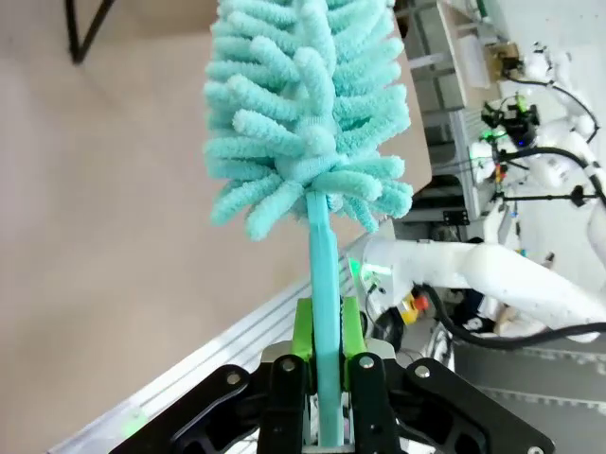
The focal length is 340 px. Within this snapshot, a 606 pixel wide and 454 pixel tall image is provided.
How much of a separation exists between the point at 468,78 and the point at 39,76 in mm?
1794

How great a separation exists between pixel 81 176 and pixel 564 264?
377.6 centimetres

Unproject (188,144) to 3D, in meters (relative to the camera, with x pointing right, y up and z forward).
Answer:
(-0.144, 0.110, 0.401)

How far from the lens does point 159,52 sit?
0.36 metres

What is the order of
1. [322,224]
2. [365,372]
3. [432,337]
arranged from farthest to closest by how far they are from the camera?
[432,337] > [322,224] > [365,372]

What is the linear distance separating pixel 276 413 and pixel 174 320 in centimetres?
34.8

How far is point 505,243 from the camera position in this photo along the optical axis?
6.757ft

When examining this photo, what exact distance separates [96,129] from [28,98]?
89 millimetres

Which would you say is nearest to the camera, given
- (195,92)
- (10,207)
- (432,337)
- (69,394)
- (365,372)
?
(365,372)

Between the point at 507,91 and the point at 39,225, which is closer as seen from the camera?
the point at 39,225

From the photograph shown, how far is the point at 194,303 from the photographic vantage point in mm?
413

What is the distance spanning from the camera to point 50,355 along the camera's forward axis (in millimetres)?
277

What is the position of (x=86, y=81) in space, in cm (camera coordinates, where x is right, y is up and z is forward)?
(-24.0, 16.7, 29.8)

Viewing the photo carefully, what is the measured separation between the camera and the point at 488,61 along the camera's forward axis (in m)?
1.61

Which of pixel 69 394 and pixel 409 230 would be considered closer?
pixel 69 394

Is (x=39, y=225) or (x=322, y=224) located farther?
(x=39, y=225)

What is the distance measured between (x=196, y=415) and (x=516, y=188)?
275.7 cm

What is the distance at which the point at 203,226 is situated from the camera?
0.42 metres

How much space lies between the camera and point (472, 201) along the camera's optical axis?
1.74 meters

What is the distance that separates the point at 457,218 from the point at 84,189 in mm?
1877

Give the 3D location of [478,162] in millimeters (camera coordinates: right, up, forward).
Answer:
(934, 380, 1655)

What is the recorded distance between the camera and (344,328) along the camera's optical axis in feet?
0.41

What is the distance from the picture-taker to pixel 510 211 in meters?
2.20
